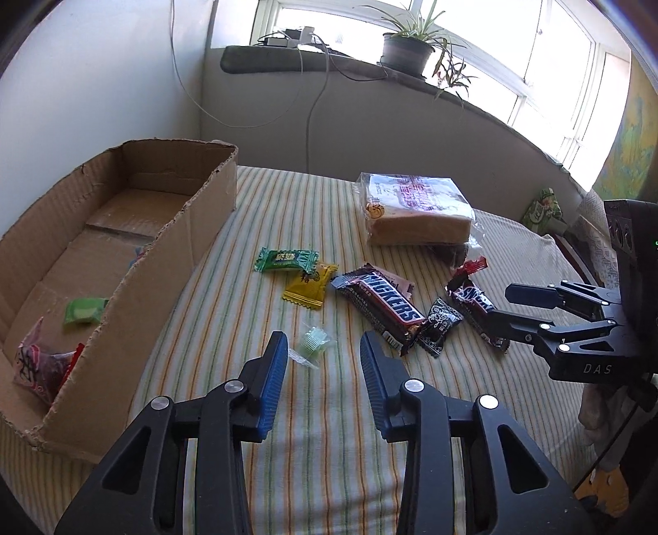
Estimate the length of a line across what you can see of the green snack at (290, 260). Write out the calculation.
True span ≈ 4.7 cm
Endpoints: (256, 259), (316, 262)
Span in pixels = sqrt((316 - 256)^2 + (262 - 259)^2) = 60 px
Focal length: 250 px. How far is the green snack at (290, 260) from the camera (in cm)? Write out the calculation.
Distance = focal length * true span / span in pixels = 250 * 4.7 / 60 = 19.6 cm
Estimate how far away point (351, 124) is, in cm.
55.0
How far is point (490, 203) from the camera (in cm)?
72.8
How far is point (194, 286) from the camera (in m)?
0.163
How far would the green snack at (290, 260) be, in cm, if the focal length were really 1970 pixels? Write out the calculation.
Distance = focal length * true span / span in pixels = 1970 * 4.7 / 60 = 154.3 cm
